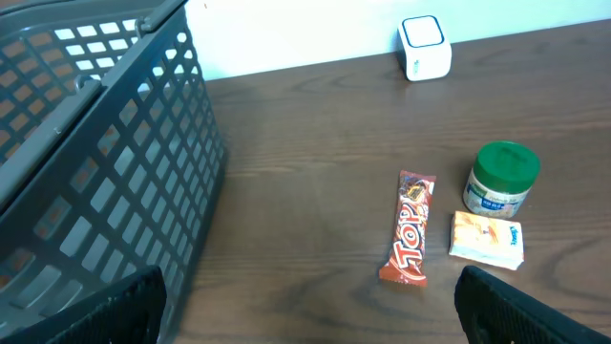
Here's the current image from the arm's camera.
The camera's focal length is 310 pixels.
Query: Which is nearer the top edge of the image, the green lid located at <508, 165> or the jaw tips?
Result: The green lid located at <508, 165>
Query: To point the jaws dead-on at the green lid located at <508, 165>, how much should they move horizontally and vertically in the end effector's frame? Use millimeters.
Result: Right: 233 millimeters, then down: 79 millimeters
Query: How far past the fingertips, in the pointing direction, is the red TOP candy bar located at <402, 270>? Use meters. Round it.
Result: Roughly 0.20 meters
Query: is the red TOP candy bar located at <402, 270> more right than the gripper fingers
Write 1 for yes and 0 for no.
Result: 1
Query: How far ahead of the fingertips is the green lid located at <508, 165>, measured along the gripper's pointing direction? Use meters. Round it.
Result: Roughly 0.26 meters
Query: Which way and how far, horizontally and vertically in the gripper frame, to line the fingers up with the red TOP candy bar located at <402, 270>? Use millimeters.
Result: Right: 111 millimeters, then down: 191 millimeters
